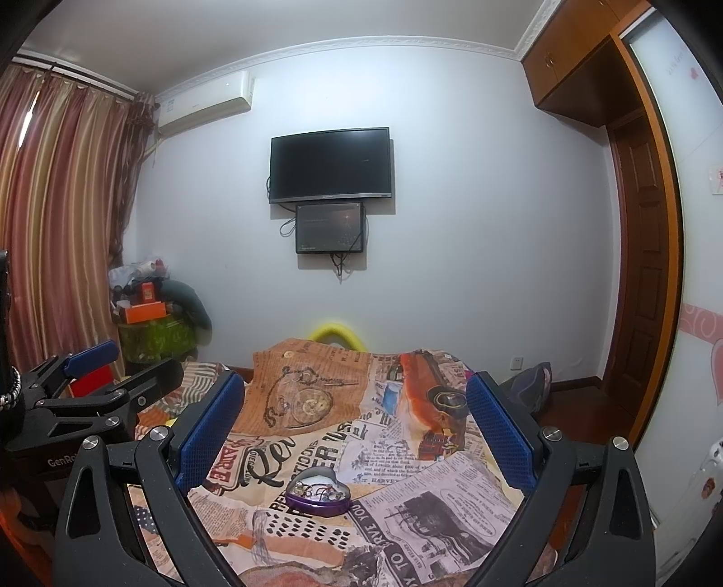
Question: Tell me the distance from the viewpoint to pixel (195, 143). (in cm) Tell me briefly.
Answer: Measured from the camera, pixel (195, 143) is 162.8 centimeters away.

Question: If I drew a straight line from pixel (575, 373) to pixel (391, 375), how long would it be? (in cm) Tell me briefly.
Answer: Taking depth into account, pixel (575, 373) and pixel (391, 375) are 170.4 centimeters apart.

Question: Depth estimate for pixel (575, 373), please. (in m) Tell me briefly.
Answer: The distance between the lens and pixel (575, 373) is 1.573 meters.

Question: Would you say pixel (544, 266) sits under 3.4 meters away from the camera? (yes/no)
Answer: Yes

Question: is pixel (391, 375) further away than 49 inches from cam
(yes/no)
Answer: No

